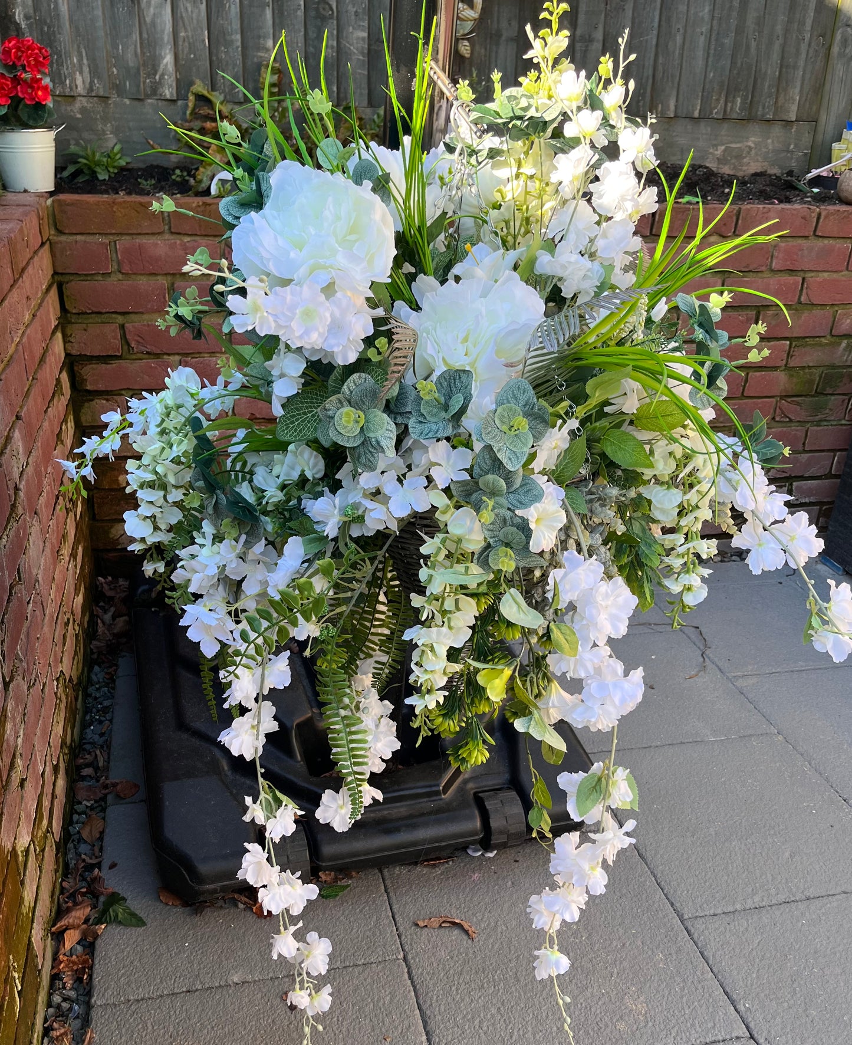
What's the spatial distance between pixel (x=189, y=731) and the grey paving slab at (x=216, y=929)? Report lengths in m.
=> Around 0.34 m.
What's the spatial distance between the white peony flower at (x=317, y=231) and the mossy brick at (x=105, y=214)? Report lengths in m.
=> Around 1.18 m.
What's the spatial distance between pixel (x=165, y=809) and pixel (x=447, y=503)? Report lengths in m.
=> Around 0.82 m.
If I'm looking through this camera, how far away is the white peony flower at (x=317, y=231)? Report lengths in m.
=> Around 1.62 m.
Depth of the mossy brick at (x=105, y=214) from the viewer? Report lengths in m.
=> Around 2.65 m.
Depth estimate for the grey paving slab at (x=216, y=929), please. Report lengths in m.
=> Around 2.12 m.
